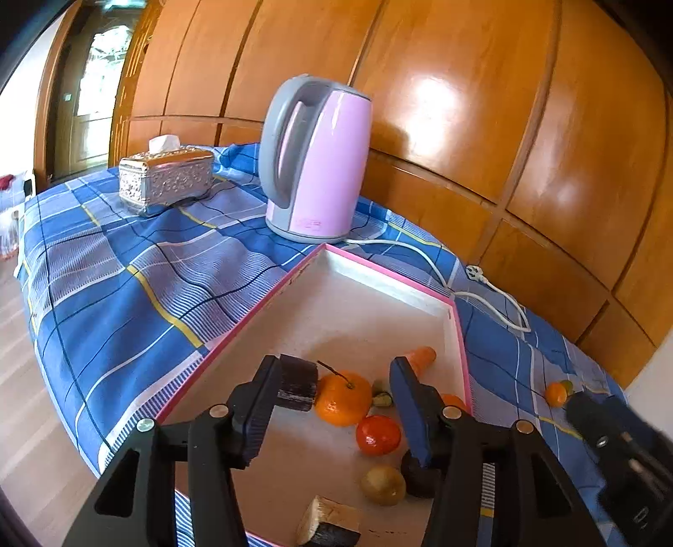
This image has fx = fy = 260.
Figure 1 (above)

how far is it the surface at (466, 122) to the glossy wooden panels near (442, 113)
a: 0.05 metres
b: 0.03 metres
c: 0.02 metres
a
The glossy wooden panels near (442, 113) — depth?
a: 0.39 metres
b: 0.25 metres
a
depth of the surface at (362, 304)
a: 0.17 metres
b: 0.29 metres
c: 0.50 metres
b
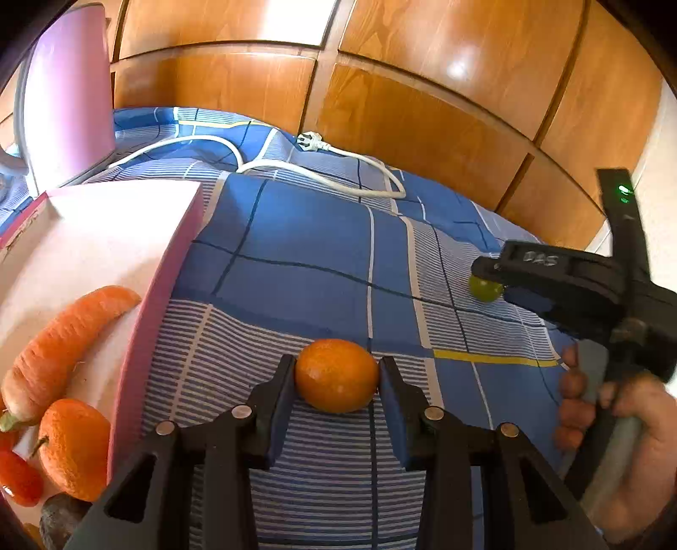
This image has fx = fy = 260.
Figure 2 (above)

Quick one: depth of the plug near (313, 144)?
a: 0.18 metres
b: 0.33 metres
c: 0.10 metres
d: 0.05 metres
b
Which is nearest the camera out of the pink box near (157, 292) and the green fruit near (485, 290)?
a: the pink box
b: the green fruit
a
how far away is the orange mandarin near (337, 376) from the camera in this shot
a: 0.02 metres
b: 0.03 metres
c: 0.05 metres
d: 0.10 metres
d
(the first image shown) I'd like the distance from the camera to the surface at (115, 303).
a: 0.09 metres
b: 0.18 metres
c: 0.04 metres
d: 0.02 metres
b
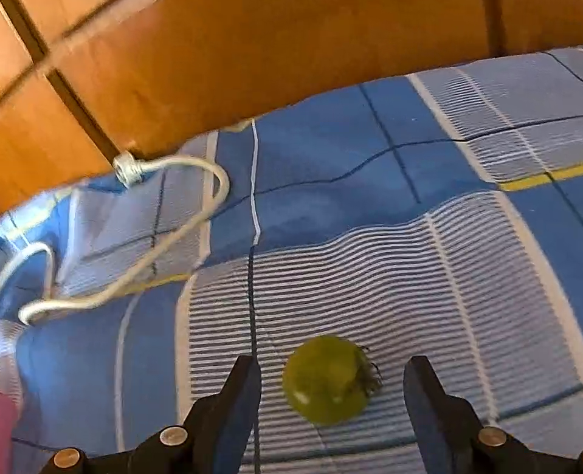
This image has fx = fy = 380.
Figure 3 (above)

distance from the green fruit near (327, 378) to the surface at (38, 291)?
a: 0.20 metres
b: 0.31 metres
b
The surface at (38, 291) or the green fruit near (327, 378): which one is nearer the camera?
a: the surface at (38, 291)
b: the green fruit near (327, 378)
b
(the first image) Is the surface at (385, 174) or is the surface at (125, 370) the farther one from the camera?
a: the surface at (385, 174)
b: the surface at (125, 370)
a
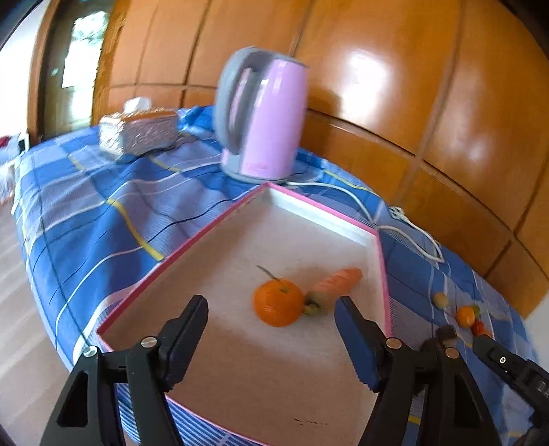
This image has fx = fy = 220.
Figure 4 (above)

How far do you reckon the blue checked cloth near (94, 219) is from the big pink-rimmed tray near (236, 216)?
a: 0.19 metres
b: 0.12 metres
a
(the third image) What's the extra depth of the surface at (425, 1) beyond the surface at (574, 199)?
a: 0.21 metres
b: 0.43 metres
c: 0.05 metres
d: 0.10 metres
d
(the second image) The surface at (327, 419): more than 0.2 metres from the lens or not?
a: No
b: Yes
a
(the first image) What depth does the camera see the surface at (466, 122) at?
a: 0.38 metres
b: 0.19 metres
a
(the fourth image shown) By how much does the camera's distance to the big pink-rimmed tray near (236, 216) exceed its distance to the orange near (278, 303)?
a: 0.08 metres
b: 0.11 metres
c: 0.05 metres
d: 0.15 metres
b
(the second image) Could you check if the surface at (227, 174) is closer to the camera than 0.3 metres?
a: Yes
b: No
a
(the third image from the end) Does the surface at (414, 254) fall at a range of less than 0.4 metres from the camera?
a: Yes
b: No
a
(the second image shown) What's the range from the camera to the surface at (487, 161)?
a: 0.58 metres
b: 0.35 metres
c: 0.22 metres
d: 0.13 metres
b
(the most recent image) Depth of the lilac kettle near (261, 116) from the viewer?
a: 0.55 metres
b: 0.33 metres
b
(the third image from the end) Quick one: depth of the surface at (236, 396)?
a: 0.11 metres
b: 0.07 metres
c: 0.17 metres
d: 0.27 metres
a
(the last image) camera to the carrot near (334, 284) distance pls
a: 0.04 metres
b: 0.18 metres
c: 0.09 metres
b
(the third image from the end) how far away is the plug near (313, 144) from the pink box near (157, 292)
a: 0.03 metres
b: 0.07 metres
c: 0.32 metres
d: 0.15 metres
c
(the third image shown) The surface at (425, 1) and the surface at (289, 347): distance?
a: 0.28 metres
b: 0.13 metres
a
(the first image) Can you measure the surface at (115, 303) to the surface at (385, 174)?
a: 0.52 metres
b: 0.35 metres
a
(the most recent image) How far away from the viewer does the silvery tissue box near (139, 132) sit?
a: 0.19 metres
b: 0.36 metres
b
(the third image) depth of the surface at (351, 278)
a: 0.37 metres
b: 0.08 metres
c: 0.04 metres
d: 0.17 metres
d
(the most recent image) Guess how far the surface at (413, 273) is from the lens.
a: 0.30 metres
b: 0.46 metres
a
